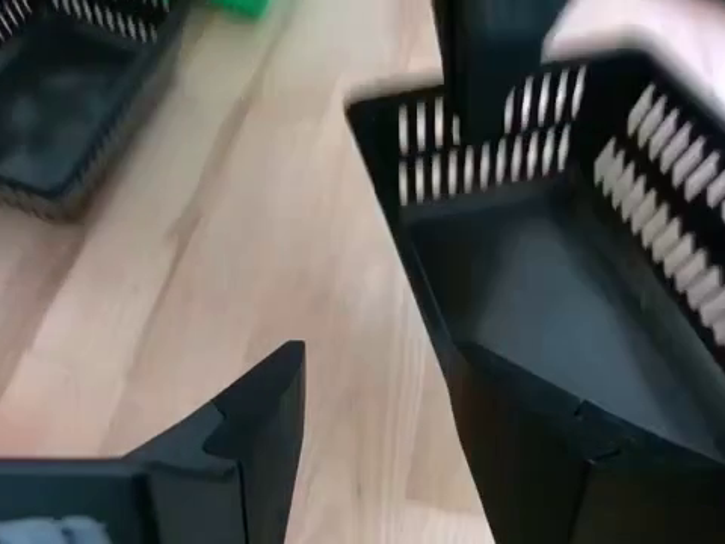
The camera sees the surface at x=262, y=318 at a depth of 10 in.
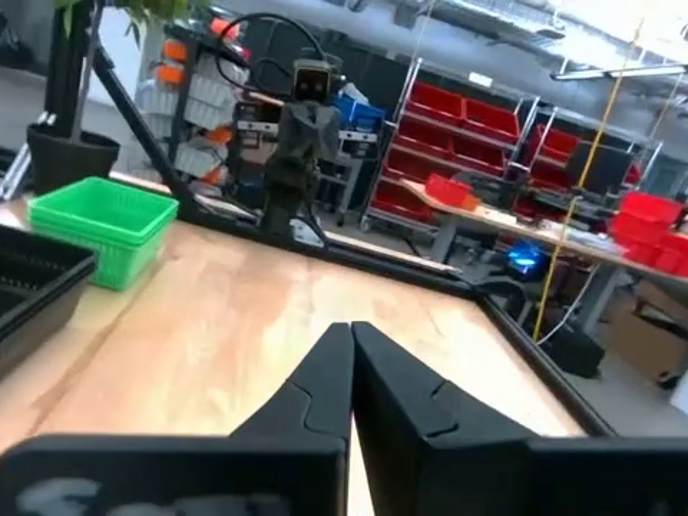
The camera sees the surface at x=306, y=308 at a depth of 22 in.
